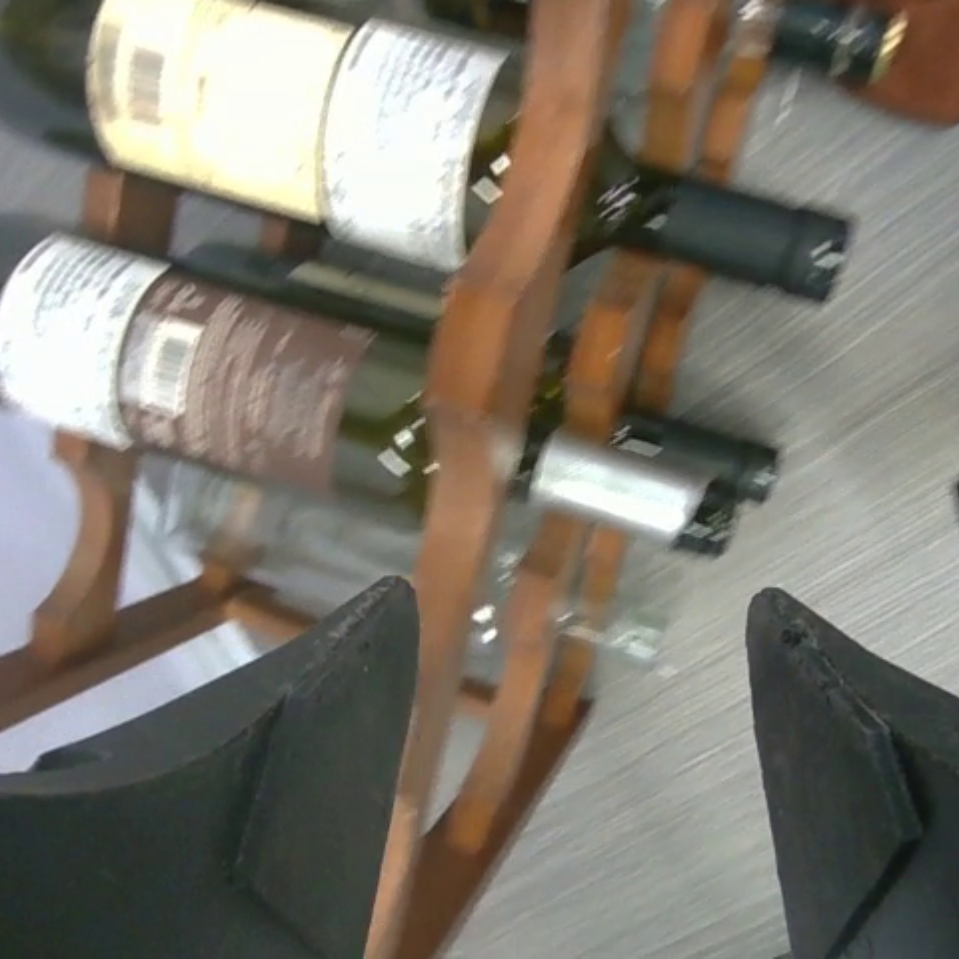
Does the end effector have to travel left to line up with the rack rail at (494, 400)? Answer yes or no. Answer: yes
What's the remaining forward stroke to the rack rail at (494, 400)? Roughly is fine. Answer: 2 in
